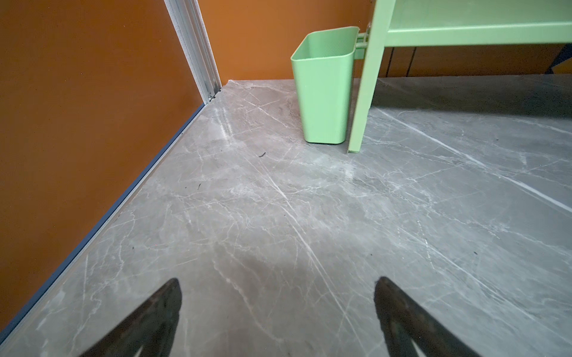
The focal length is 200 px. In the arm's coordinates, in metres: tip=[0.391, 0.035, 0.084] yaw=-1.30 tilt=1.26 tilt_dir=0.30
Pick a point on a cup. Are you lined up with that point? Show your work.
Cup: at (323, 87)
Spot straight below the gripper: (286, 326)
Error right in the image ≈ 0.051 m
Error up in the image ≈ 0.172 m
Image right, in the arm's axes = (cos(yaw), sin(yaw)) = (cos(-1.30), sin(-1.30)) = (0.267, -0.964)
Image up, in the arm's axes = (-sin(yaw), cos(yaw)) = (0.964, 0.267)
Move = error right × image right + error up × image up = 0.051 × (0.267, -0.964) + 0.172 × (0.964, 0.267) = (0.179, -0.003) m
New position = tip + move = (0.391, 0.035) + (0.179, -0.003) = (0.570, 0.032) m
Length of the move = √(0.179² + (-0.003)²) = 0.179 m
Lined up (within 0.02 m)? 0.179 ≥ 0.02, so no
